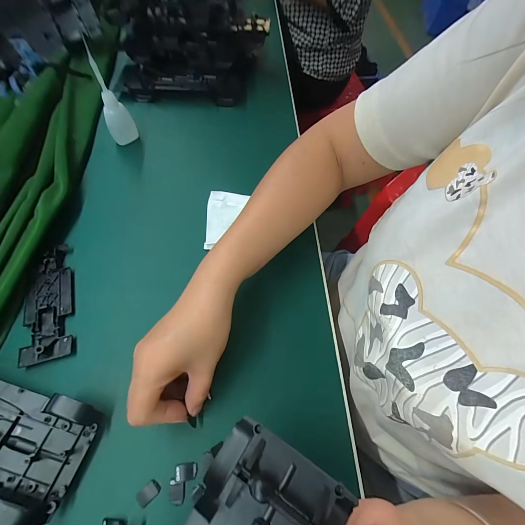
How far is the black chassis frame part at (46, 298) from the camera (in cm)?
27.9
